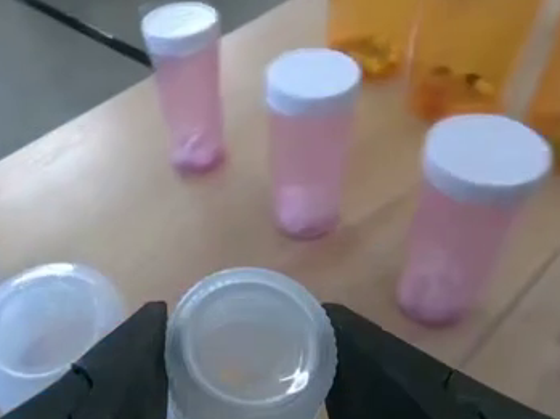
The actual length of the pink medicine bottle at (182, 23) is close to 66mm.
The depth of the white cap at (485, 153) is 122mm.
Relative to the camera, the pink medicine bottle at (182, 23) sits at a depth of 180mm.
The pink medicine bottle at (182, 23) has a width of 23mm.
